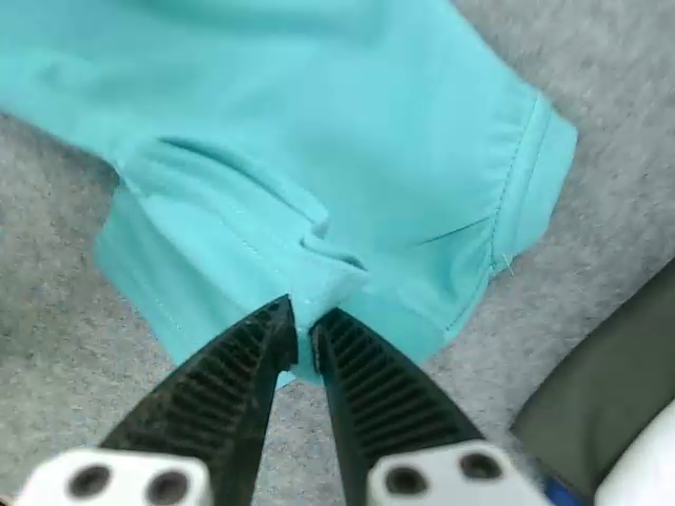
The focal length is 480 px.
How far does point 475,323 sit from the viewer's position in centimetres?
23.9

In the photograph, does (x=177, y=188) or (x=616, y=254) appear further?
(x=616, y=254)

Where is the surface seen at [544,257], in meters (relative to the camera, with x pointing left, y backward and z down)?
(-0.102, -0.231, 0.005)

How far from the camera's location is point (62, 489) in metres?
0.069

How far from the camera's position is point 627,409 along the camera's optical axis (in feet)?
0.742

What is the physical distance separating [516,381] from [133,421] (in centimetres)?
21.1

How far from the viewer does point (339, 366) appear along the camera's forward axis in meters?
0.108

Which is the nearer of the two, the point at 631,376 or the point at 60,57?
the point at 60,57

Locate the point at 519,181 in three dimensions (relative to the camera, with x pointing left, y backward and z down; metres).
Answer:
(-0.082, -0.210, -0.029)

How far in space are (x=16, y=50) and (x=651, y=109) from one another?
0.897 ft

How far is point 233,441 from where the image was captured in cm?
8.4

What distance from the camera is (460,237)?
0.219 meters

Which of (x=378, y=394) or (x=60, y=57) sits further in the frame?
(x=60, y=57)

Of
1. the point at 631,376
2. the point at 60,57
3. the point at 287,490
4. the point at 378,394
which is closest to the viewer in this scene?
the point at 378,394

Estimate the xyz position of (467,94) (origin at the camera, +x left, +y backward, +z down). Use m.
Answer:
(-0.058, -0.205, -0.066)

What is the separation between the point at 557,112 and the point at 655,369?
12.8 cm

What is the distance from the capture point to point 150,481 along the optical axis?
0.236 feet

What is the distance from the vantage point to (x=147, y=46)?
199 mm

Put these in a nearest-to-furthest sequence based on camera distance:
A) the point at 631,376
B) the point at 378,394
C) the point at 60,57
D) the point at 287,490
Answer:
the point at 378,394
the point at 60,57
the point at 631,376
the point at 287,490

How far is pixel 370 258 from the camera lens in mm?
220

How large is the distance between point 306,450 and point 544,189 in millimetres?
177

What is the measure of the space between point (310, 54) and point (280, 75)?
16 millimetres
